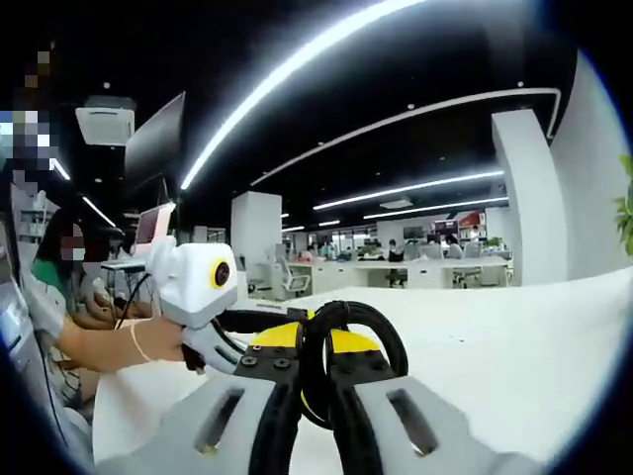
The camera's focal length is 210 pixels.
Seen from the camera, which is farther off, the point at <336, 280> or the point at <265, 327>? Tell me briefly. The point at <336, 280>.
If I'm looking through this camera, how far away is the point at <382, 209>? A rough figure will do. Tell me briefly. The point at <382, 209> sits about 5.1 metres away.
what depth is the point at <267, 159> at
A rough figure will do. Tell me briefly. Maybe 3.8 metres.
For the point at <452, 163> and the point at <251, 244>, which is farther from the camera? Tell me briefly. The point at <251, 244> is further away.
